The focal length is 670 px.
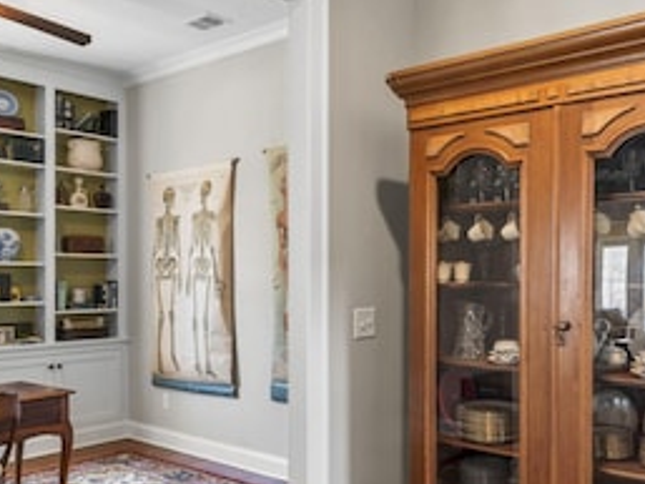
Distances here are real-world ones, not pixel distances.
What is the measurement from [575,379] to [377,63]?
64.6 inches

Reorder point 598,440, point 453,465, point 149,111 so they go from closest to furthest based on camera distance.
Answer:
1. point 598,440
2. point 453,465
3. point 149,111

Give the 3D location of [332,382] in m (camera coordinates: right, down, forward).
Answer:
(0.06, 0.57, 2.67)

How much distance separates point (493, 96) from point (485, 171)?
0.84 feet

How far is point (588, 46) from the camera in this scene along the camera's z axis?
76.8 inches

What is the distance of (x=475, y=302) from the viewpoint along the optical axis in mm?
2338

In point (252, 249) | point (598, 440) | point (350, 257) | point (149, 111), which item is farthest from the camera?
point (149, 111)

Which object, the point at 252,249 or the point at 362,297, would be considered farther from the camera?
the point at 252,249

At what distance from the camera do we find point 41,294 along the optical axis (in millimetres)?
5640

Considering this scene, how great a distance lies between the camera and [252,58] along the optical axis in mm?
4950

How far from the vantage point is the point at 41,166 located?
562cm

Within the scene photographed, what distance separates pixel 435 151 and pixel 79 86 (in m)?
4.19

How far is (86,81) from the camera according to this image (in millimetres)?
5872

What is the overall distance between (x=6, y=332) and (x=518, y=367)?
4.45m

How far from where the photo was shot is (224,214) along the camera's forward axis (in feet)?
16.6

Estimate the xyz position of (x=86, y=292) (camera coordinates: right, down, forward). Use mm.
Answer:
(-1840, 436, 5888)

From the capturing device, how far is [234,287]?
5.02 m

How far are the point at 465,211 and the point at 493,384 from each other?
0.63m

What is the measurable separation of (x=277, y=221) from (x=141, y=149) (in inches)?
71.9

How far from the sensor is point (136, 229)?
5.94 m

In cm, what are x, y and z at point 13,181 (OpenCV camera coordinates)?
(-228, -43, 570)

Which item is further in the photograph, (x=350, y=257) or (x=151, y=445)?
(x=151, y=445)

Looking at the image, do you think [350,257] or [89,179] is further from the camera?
[89,179]
